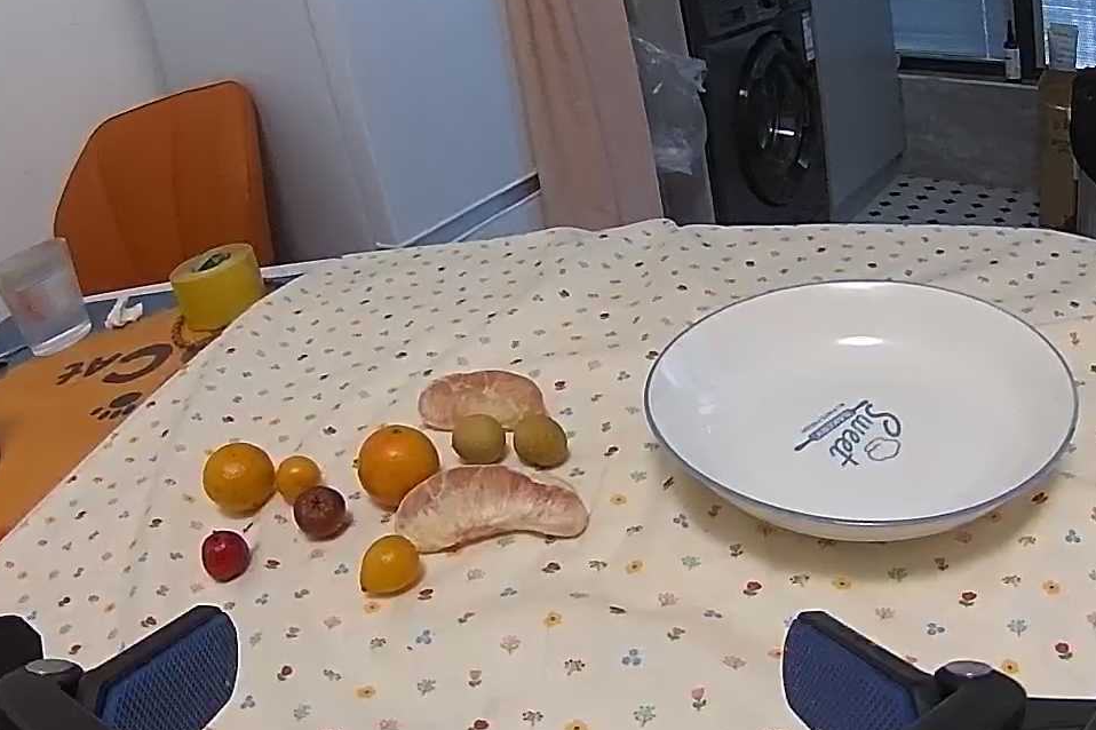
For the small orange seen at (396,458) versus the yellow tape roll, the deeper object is the yellow tape roll.
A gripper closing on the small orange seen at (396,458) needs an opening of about 4 centimetres.
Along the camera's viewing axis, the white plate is 41 centimetres out.
